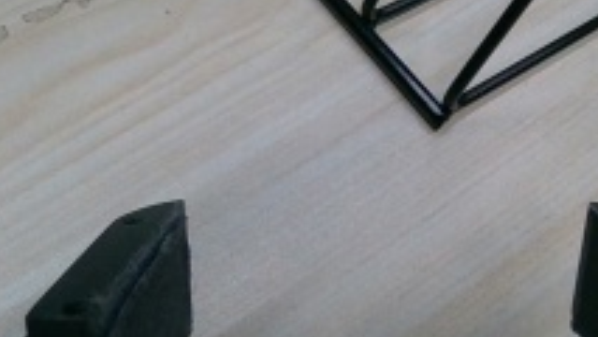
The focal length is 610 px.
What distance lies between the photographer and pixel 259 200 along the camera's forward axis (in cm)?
13.7

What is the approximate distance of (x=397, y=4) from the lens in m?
0.164

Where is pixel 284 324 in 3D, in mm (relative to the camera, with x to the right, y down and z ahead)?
(-3, 32, 123)

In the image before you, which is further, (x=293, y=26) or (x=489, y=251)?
(x=293, y=26)

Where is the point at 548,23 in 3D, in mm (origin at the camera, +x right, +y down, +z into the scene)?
(68, -39, 165)

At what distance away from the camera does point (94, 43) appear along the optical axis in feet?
0.520

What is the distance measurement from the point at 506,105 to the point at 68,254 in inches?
4.27

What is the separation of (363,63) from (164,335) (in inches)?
3.76

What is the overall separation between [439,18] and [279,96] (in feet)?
0.166

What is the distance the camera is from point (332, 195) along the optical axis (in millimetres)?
138

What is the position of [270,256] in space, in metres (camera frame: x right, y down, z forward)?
(-0.006, 0.019, 0.131)

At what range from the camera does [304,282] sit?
128 mm

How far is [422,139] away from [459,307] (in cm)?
4.2

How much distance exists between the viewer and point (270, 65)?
0.156 metres

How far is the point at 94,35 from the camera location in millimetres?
159

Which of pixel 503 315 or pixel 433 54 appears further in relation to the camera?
pixel 433 54

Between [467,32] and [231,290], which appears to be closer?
[231,290]

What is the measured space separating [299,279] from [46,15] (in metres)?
0.097

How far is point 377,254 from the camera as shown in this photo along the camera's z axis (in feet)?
0.430

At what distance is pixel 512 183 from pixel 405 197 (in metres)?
0.026

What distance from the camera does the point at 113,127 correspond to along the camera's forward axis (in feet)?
0.479
